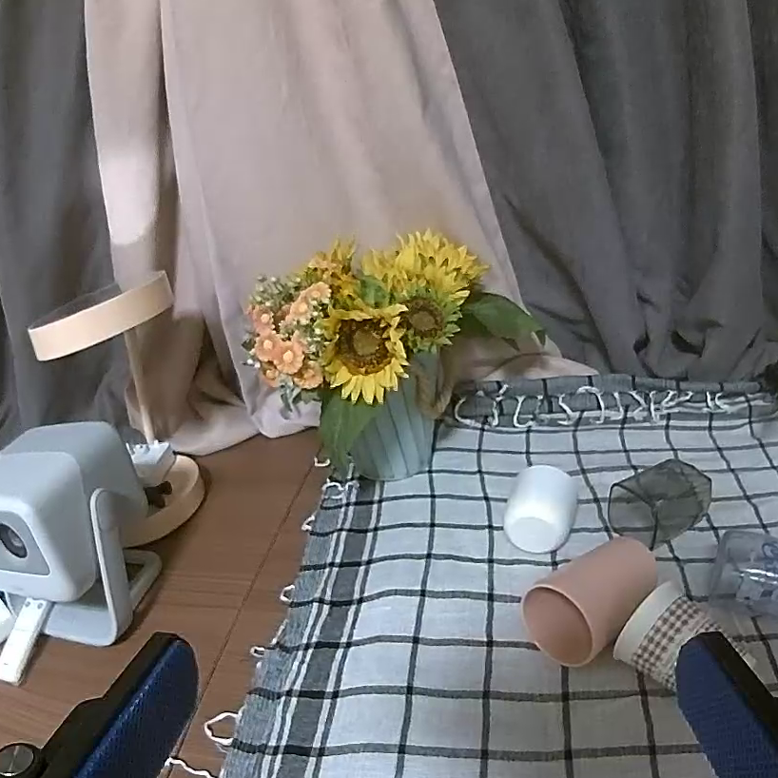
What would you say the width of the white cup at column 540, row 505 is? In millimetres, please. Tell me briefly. Best guess: 65 millimetres.
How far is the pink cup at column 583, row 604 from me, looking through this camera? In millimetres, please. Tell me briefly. Somewhere near 398 millimetres.
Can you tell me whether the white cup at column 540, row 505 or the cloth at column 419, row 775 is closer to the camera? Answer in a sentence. It looks like the cloth is nearer.
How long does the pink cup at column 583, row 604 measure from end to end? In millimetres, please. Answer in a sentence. I'd guess 118 millimetres.
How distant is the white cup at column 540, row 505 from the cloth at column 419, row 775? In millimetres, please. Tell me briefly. 265 millimetres or so.
